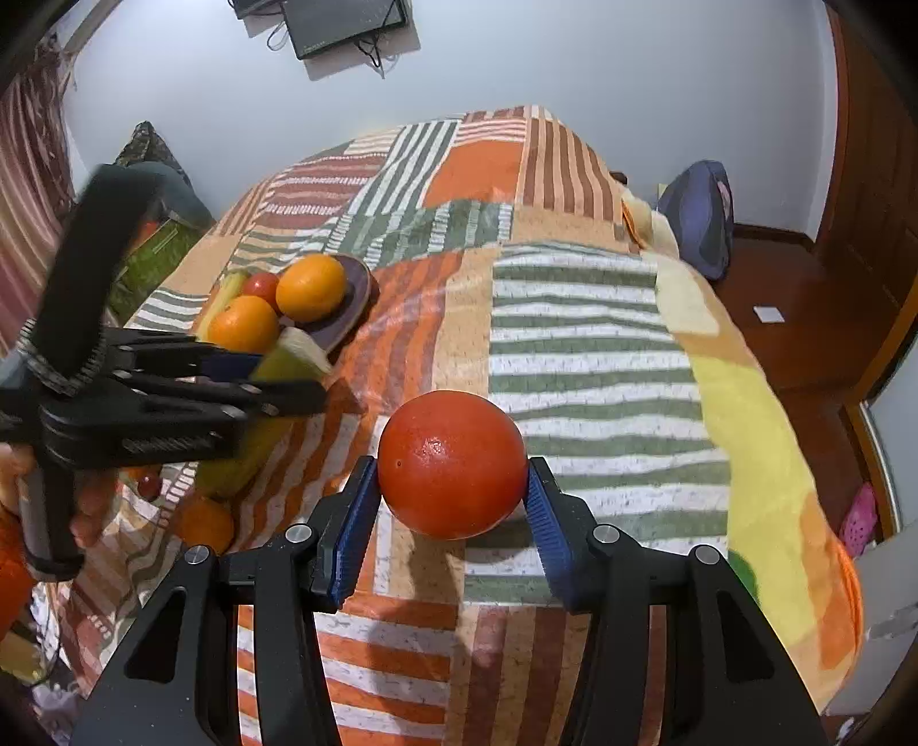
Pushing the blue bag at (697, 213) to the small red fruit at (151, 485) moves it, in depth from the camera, closer
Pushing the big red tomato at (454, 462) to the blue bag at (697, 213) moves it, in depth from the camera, farther
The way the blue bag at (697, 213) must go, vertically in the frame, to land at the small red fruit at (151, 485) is down.
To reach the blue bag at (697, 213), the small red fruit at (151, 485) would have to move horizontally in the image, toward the right.
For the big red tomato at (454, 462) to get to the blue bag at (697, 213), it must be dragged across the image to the right.
